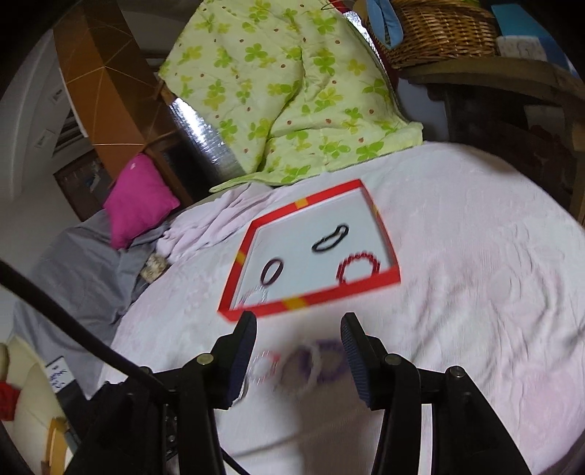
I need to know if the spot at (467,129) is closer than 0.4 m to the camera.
No.
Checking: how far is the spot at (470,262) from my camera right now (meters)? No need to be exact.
0.23 m.
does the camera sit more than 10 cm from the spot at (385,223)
Yes.
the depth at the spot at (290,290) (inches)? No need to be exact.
13 in.
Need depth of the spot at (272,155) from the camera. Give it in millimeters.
876 mm.
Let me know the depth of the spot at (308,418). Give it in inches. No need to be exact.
7 in.
